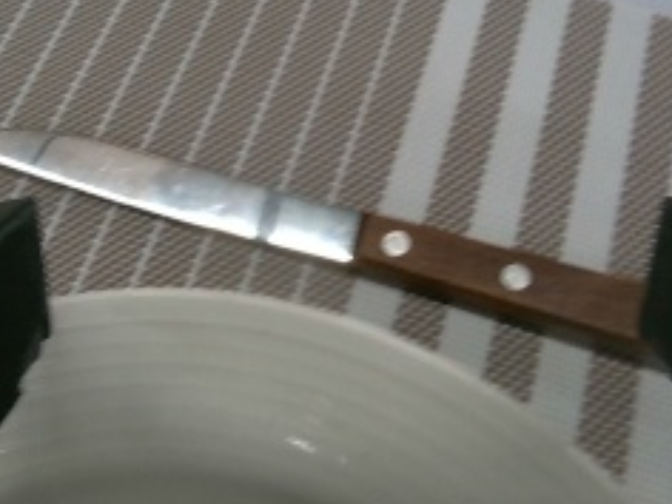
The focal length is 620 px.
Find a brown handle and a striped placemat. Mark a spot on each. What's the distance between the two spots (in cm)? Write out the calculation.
Brown handle: at (491, 277), depth ≈ 13.8 cm
Striped placemat: at (411, 86), depth ≈ 16.7 cm
Gap in the image plane ≈ 4.8 cm
Depth gap = 16.7 − 13.8 = 2.9 cm
Distance = √(gap in the image plane² + depth gap²) = √(4.8² + 2.9²) = 5.6 cm
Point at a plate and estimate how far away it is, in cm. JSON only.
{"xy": [220, 405], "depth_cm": 10.9}
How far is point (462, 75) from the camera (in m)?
0.168
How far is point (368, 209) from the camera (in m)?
0.155
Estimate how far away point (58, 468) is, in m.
0.109
